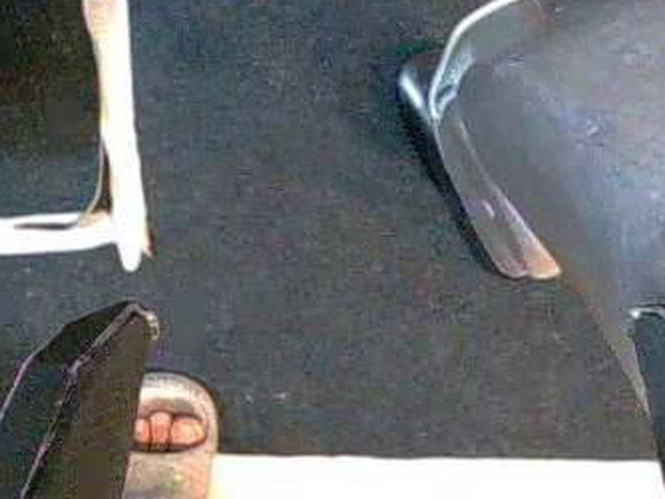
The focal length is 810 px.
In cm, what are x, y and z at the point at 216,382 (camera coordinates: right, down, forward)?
(-9.9, 11.2, 69.1)

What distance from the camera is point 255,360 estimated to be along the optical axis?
68.6 cm

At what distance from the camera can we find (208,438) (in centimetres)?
68.3

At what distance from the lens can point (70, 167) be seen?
2.087 ft

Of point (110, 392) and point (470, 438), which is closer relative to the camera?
point (110, 392)

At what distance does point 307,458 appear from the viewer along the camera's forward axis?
714mm

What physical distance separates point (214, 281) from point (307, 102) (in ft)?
0.541

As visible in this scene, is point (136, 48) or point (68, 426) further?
point (136, 48)

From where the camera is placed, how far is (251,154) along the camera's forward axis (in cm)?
63.8

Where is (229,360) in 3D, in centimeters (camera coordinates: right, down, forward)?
(-8.6, 9.2, 68.6)

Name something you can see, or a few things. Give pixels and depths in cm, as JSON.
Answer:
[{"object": "black carpet", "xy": [291, 50], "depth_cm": 61.6}]

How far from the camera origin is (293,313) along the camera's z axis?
675 mm

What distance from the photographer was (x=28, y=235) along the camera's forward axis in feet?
2.130

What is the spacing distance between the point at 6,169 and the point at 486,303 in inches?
15.77

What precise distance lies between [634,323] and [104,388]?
6.4 centimetres

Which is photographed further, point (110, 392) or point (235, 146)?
point (235, 146)

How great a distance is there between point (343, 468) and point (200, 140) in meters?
0.311

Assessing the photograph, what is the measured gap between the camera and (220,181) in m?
0.643
